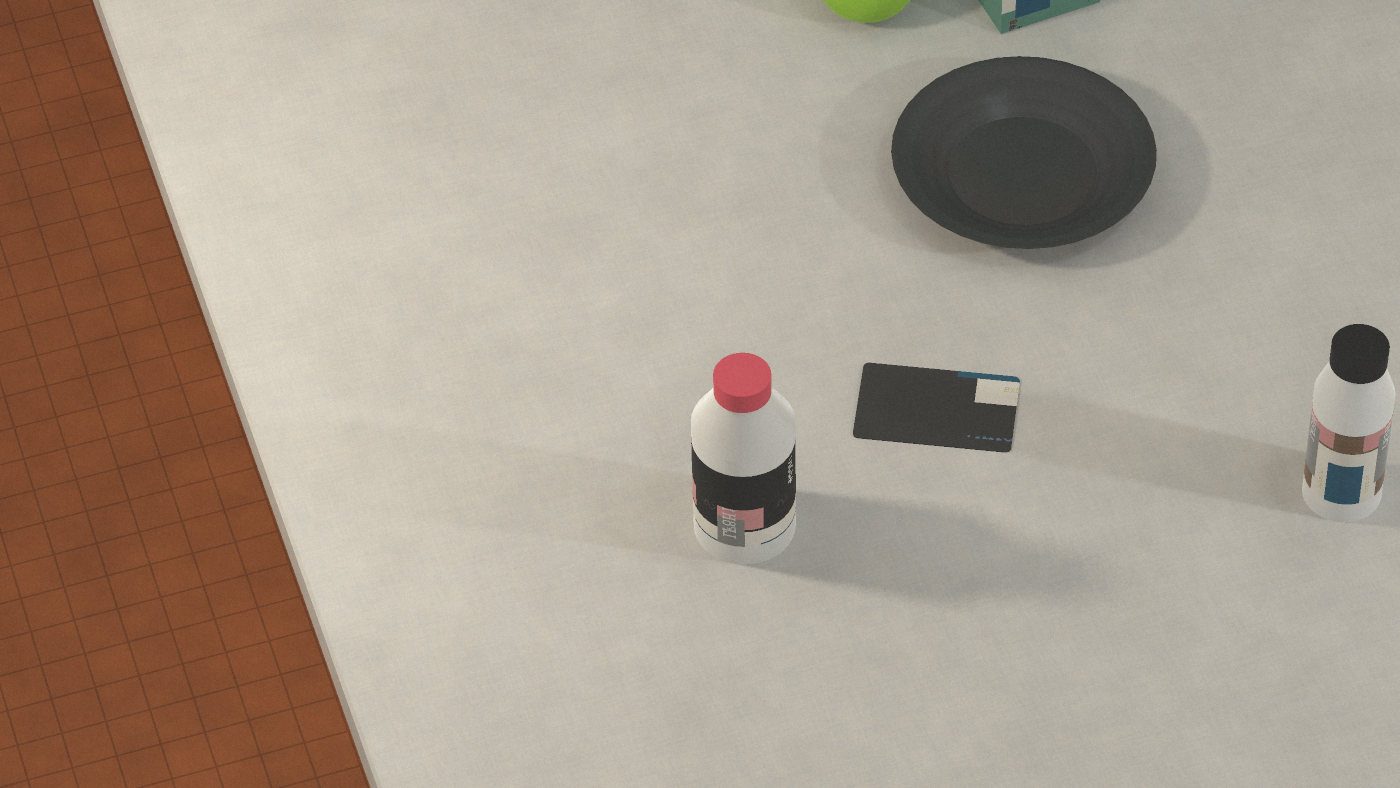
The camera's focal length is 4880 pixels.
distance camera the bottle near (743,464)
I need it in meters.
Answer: 2.52
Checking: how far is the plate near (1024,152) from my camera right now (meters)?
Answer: 2.77
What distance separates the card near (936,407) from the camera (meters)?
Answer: 2.65
